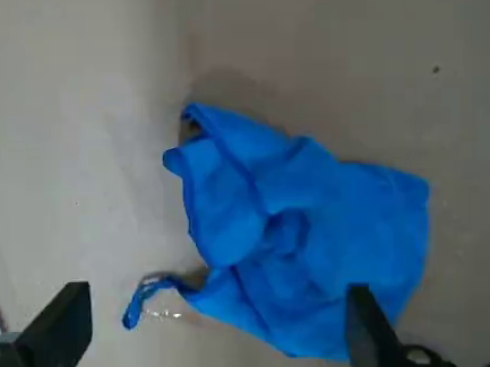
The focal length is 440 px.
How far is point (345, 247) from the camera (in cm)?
24.3
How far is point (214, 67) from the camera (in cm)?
24.0
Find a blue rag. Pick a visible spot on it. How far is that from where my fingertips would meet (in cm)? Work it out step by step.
Where the fingertips would meet: pixel (220, 290), depth ≈ 15.6 cm
Blue rag: pixel (293, 224), depth ≈ 24.4 cm
Ahead = object depth - fingertip depth = 24.4 - 15.6 = 8.8 cm
Right of the fingertips ≈ 3.6 cm
Down from the fingertips ≈ -0.9 cm
Distance = √(ahead² + right² + down²) = √(8.8² + 3.6² + (-0.9)²) = 9.6 cm
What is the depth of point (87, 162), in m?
0.254
